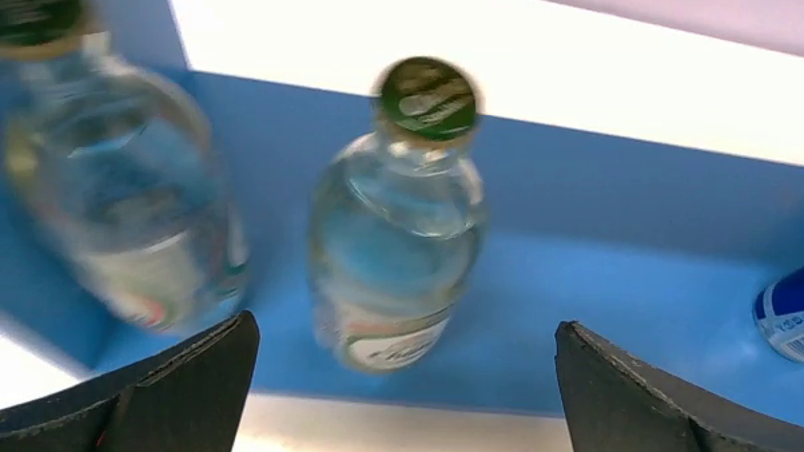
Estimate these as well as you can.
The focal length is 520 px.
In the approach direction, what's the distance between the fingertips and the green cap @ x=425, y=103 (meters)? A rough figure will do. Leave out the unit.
0.03

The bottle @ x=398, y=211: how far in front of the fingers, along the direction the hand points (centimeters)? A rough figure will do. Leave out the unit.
3

